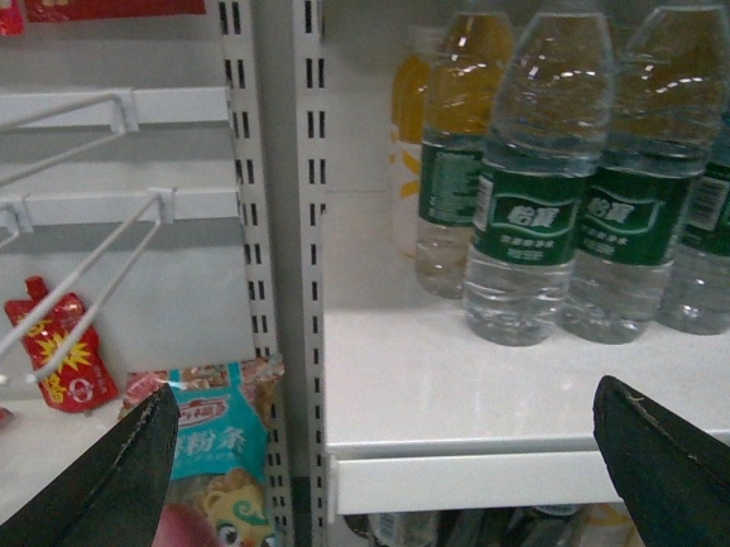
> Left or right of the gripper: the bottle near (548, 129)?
right
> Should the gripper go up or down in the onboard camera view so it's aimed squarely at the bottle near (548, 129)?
up
